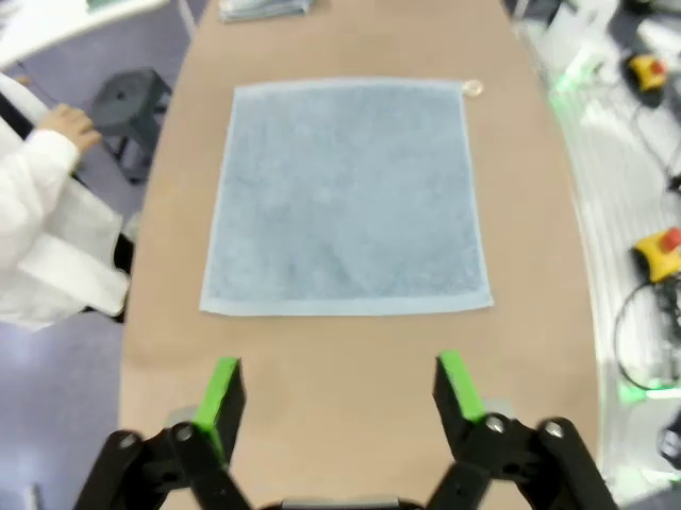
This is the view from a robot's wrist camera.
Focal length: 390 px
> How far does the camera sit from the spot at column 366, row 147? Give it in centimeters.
49.4
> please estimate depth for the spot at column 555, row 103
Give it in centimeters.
67.6
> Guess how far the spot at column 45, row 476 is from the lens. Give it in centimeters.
118.2
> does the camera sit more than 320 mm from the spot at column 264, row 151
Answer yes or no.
yes
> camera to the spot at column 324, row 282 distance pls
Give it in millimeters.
442
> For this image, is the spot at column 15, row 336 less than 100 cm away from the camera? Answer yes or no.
no
